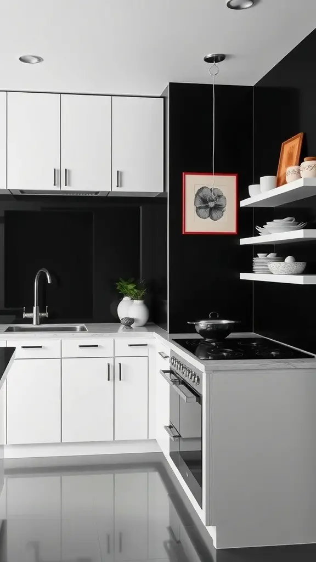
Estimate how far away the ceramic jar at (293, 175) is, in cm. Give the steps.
Edge pixels: (292, 166), (292, 182)
True span ≈ 8.5 cm
Span in pixels = 182 - 166 = 16 px
Focal length ≈ 590 px
Depth = focal length * true span / span in pixels = 590 * 8.5 / 16 = 313.4 cm
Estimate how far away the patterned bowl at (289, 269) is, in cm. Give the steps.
Edge pixels: (267, 266), (306, 266)
True span ≈ 20.2 cm
Span in pixels = 306 - 267 = 39 px
Depth = focal length * true span / span in pixels = 590 * 20.2 / 39 = 305.6 cm
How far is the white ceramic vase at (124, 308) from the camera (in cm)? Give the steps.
Edge pixels: (126, 296), (123, 318)
True span ≈ 17.0 cm
Span in pixels = sqrt((126 - 123)^2 + (318 - 296)^2) = 22 px
Depth = focal length * true span / span in pixels = 590 * 17.0 / 22 = 455.9 cm
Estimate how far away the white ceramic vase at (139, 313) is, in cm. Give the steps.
Edge pixels: (138, 300), (138, 326)
True span ≈ 20.9 cm
Span in pixels = 326 - 300 = 26 px
Depth = focal length * true span / span in pixels = 590 * 20.9 / 26 = 474.3 cm
